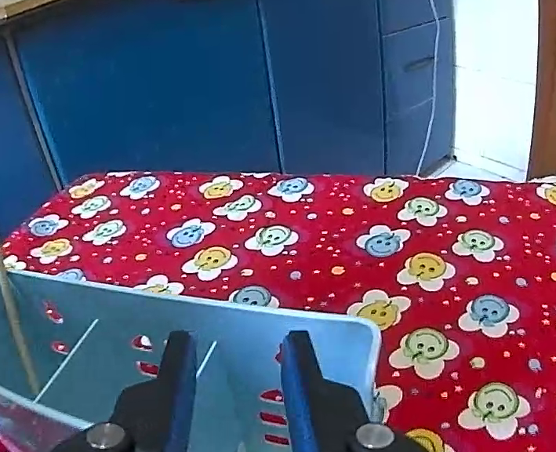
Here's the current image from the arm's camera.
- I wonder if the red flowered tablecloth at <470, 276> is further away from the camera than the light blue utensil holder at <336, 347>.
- yep
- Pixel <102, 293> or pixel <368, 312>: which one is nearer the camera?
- pixel <102, 293>
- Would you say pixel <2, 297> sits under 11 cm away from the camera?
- nope
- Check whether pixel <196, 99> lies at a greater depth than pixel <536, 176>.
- nope
